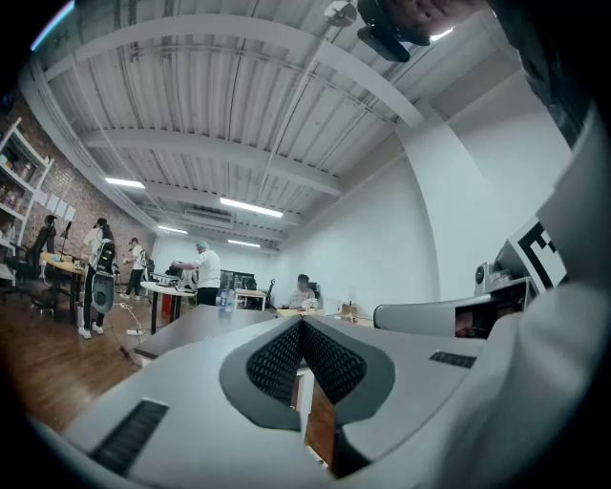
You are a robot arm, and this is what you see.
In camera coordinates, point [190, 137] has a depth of one hundred fifty-five centimetres.
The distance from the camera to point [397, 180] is one hundred sixty-one centimetres.
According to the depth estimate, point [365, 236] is two hundred five centimetres from the camera.
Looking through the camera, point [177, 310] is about one hundred eighty-five centimetres away.
